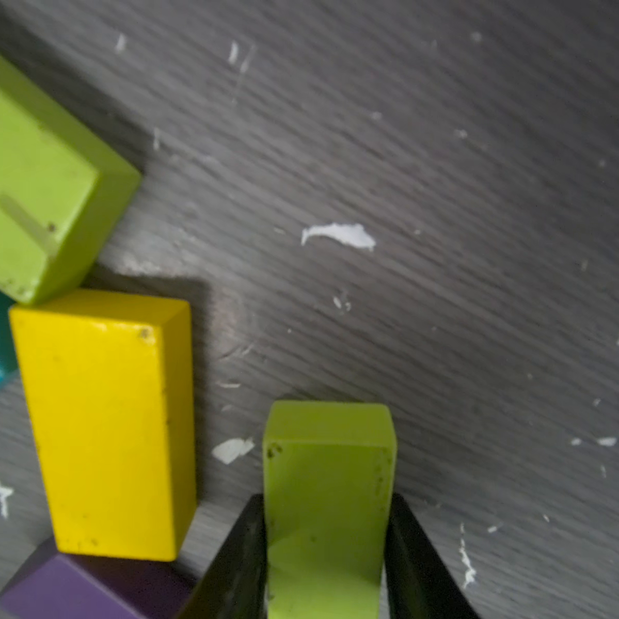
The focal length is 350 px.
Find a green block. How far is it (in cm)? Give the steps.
Location: (331, 446)
Endpoints: (265, 510), (389, 510)
Size in the image = 389 - 265 = 124 px
Physical size ≈ 2.9 cm
Depth = focal length * physical size / size in the image = 350 * 2.9 / 124 = 8.2 cm
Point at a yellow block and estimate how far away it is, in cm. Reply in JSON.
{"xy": [104, 347], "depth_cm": 6.8}
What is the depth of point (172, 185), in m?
0.073
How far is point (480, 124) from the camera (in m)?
0.068
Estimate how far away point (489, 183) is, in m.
0.071
